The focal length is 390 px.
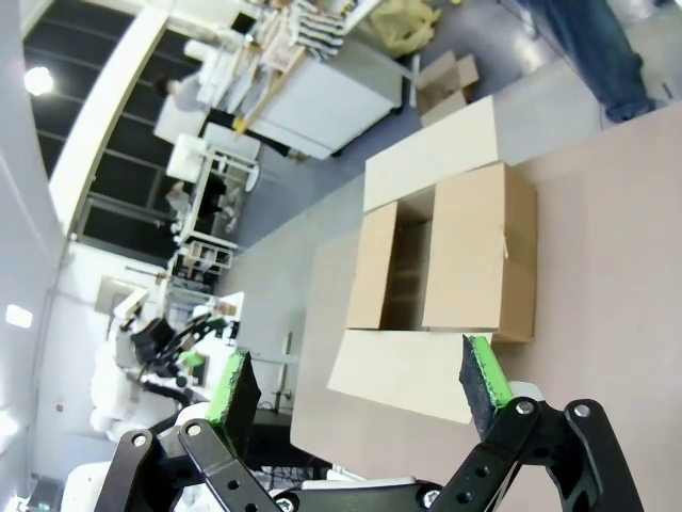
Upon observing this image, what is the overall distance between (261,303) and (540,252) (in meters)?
3.347

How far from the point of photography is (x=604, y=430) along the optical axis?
7.9cm

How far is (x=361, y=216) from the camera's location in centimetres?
258.3

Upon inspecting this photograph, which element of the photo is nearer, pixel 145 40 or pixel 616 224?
pixel 616 224

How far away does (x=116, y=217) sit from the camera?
4.896 metres

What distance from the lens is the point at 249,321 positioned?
3.794 meters

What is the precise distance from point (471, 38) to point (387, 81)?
67.6cm

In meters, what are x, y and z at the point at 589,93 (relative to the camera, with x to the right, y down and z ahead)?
(1.057, -0.728, 1.300)

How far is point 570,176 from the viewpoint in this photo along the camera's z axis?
1.727 feet

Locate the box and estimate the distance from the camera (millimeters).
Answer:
(448,266), 566 millimeters

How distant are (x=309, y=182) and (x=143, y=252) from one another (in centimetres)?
303.1

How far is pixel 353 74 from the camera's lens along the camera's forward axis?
7.633 feet

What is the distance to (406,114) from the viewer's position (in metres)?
2.540

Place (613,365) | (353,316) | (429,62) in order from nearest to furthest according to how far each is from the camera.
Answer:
(613,365) → (353,316) → (429,62)

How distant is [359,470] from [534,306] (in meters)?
0.501

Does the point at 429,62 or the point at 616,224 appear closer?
the point at 616,224

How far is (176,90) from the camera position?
3015mm

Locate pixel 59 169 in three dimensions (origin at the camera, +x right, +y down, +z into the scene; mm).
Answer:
(-3902, -1318, 4253)
